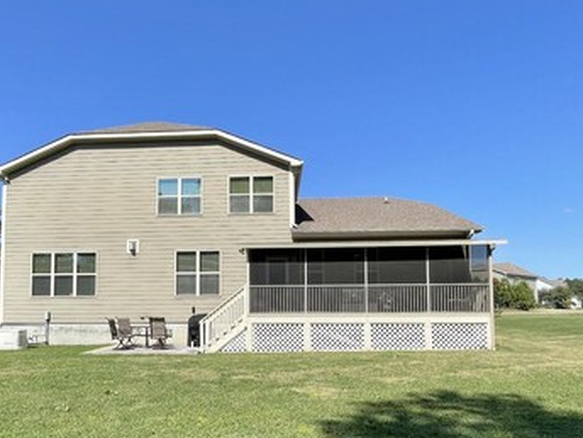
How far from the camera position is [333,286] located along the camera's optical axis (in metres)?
14.0

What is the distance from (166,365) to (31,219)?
9.36m

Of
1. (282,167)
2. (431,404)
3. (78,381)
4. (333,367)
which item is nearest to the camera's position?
(431,404)

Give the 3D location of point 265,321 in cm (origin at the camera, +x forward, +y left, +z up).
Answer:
(1362, 77, -292)

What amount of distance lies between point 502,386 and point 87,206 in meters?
13.6

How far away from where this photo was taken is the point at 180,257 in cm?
1598

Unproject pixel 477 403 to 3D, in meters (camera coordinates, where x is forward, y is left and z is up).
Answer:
(6.44, -2.42, -2.43)

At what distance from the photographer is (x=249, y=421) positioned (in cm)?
518

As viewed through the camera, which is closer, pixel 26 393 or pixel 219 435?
pixel 219 435

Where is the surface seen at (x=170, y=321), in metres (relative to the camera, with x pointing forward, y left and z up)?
(15.39, 3.95, -3.34)

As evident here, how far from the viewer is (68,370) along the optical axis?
8.72 m

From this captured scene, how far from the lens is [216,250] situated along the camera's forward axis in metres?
16.0

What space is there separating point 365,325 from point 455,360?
3254 mm

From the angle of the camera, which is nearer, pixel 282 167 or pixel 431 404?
pixel 431 404

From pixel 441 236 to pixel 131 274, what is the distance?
32.8 ft

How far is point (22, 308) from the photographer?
15.5 metres

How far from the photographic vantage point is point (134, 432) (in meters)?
4.65

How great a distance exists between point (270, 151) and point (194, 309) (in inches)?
222

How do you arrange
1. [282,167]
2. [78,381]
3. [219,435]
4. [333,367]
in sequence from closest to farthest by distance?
[219,435]
[78,381]
[333,367]
[282,167]

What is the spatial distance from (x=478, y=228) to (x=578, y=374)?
7.29 m

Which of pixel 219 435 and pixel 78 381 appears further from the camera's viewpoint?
pixel 78 381

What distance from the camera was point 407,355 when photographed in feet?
39.3

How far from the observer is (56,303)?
15555 millimetres
